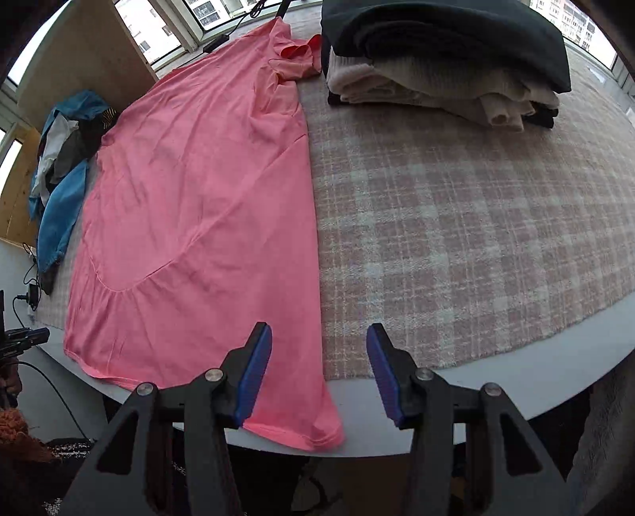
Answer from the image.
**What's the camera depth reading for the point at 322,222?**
Roughly 17.4 centimeters.

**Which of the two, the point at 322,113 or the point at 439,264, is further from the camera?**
The point at 322,113.

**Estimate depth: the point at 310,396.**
Roughly 14.1 centimeters.

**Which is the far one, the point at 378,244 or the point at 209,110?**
The point at 209,110.

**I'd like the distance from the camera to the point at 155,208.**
Roughly 21.1 centimeters.

